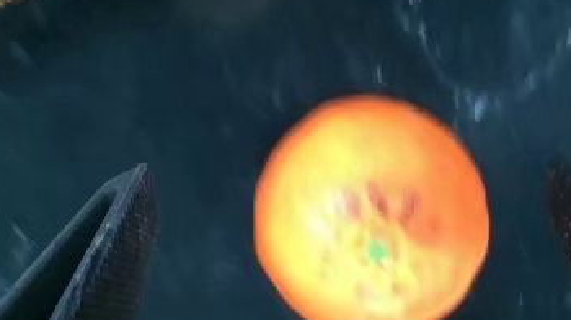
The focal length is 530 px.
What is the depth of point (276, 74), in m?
0.196
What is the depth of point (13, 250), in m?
0.200
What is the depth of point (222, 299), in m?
0.208
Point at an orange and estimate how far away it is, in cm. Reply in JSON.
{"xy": [371, 219], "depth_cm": 13.5}
